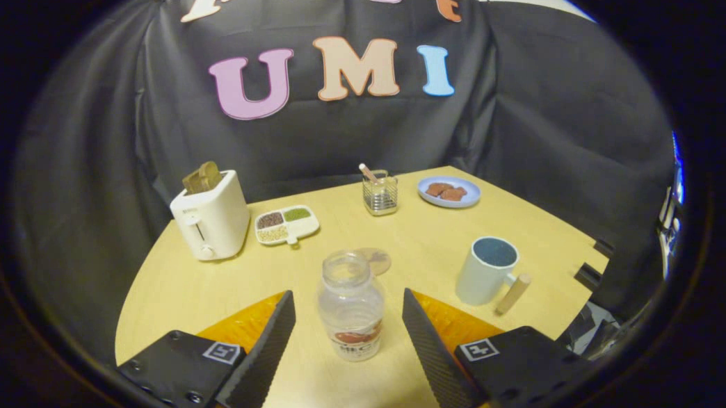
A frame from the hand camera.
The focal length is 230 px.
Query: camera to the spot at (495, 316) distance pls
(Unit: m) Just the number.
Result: 0.265
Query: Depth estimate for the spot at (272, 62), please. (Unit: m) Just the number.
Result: 0.571
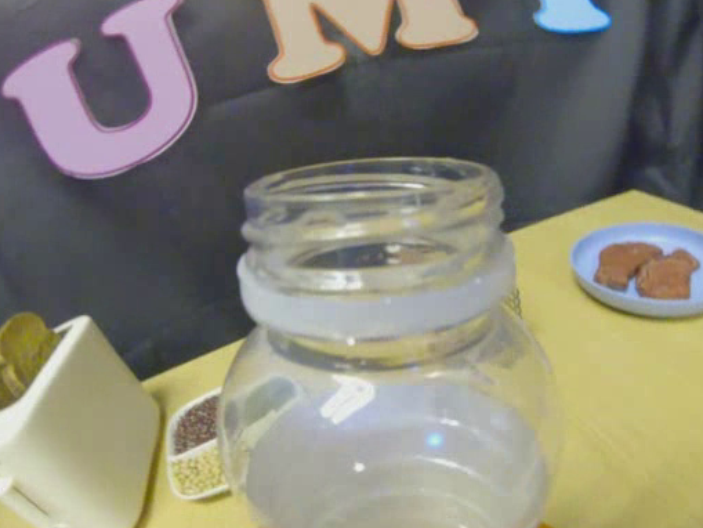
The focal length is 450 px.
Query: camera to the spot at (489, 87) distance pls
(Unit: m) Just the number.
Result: 0.641
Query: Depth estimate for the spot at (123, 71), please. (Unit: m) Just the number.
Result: 0.518
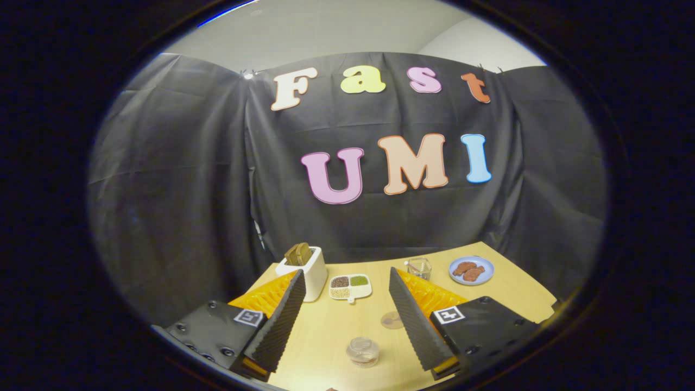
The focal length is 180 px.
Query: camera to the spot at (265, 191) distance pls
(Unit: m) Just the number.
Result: 0.814
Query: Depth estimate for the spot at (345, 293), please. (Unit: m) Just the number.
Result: 0.539
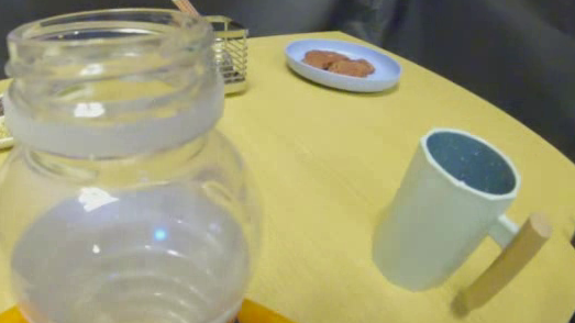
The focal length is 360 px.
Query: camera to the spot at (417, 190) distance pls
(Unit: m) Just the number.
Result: 0.216
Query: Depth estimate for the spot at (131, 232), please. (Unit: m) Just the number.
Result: 0.064
